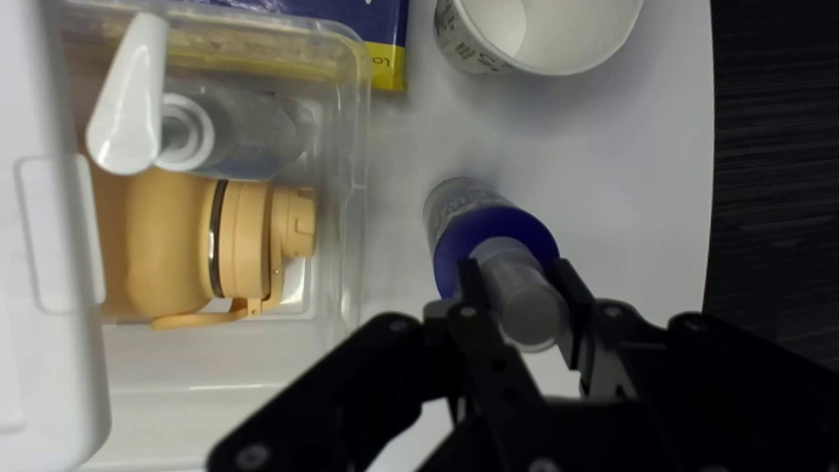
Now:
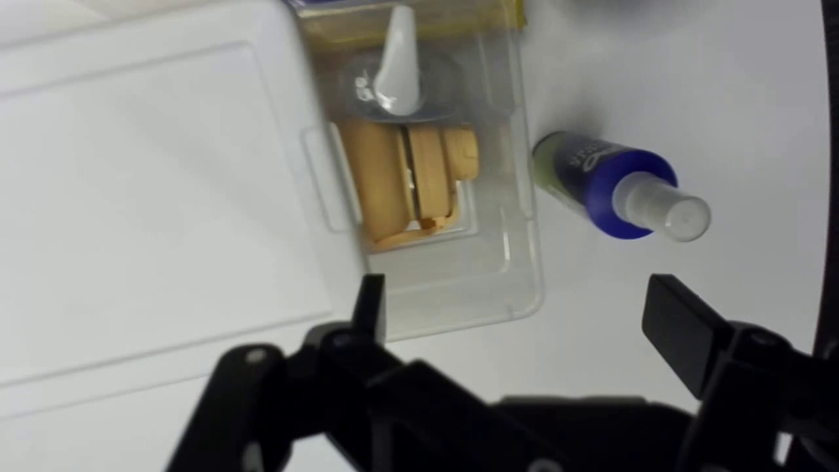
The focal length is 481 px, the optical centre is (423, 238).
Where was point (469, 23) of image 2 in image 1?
[326, 69]
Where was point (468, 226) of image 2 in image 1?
[304, 309]
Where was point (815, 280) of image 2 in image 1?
hidden
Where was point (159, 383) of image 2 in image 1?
out of view
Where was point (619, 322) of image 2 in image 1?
hidden
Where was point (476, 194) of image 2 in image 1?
[320, 275]
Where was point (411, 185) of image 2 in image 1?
[211, 254]
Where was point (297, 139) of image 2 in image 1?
[6, 168]
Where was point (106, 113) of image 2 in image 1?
out of view
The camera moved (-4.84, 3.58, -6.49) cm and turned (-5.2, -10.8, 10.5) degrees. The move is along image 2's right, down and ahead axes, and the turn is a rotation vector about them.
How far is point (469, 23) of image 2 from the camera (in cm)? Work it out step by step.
Match in image 1: (326, 69)
Lens distortion: small
Without the rotation = (326, 69) rotated by (5.2, 10.8, -10.5) degrees = (383, 36)
Parallax in x = 383 − 469 = -86 px
Pixels from centre = 383 − 423 = -40 px
Depth = (focal length × move right − pixels from centre × move ahead) / parallax = (481 × (-4.84) − (-40) × (-6.49)) / (-86) = (-2328.04 − 259.6) / (-86) = -2587.64 / (-86) = 30.1 cm
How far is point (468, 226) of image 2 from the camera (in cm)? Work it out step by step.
Match in image 1: (304, 309)
Lens distortion: small
Without the rotation = (304, 309) rotated by (5.2, 10.8, -10.5) degrees = (408, 275)
Parallax in x = 408 − 468 = -60 px
Pixels from centre = 408 − 423 = -15 px
Depth = (focal length × move right − pixels from centre × move ahead) / parallax = (481 × (-4.84) − (-15) × (-6.49)) / (-60) = (-2328.04 − 97.35) / (-60) = -2425.39 / (-60) = 40.4 cm
